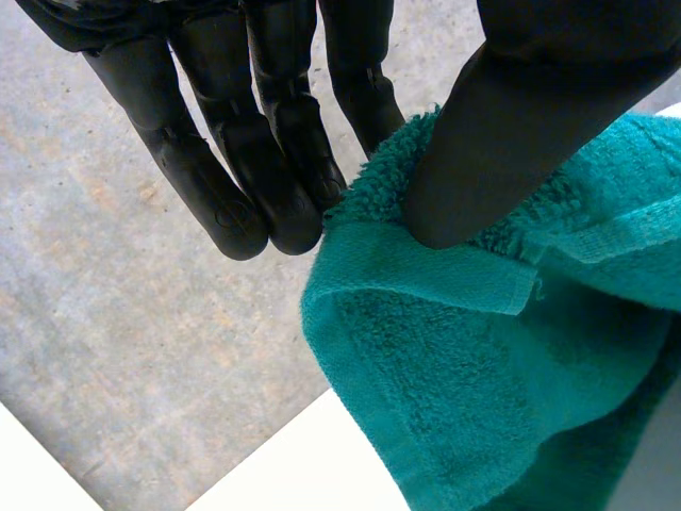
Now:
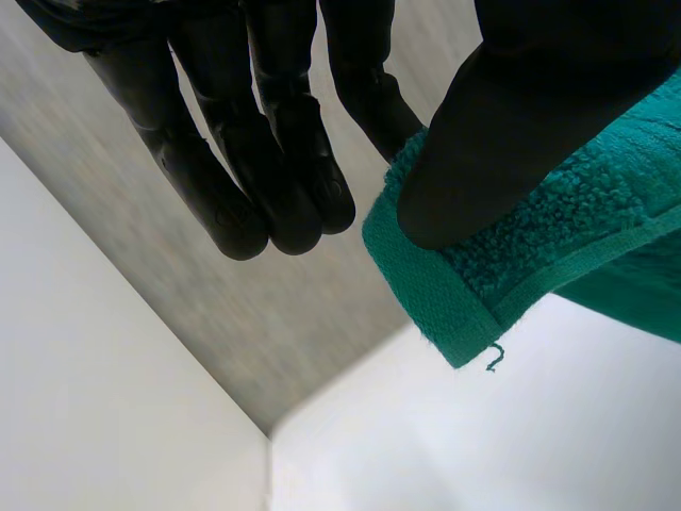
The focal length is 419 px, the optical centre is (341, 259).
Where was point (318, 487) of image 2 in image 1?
out of view
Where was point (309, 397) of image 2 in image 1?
[201, 493]
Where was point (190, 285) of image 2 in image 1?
[46, 358]
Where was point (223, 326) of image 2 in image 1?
[89, 407]
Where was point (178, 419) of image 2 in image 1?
out of view
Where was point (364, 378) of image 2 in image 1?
[263, 464]
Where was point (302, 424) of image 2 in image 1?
out of view
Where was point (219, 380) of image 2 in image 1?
[81, 479]
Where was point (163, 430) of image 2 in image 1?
out of view
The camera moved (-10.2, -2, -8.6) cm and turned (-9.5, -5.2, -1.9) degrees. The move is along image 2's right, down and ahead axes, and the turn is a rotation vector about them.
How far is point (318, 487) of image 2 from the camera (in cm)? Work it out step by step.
Same point in image 1: out of view, so can't triangulate
Depth by eye ~ 56.1 cm
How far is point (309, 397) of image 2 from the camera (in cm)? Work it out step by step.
Same point in image 1: (201, 493)
Lens distortion: small
Without the rotation = (201, 493) rotated by (9.5, 5.2, 1.9) degrees = (245, 401)
Parallax in x = 245 - 309 = -64 px
Pixels from centre = 245 - 341 = -96 px
Depth = (focal length * move right - pixels from centre * move ahead) / parallax = (419 * (-10.2) - (-96) * (-8.6)) / (-64) = (-4273.8 - 825.6) / (-64) = -5099.4 / (-64) = 79.7 cm
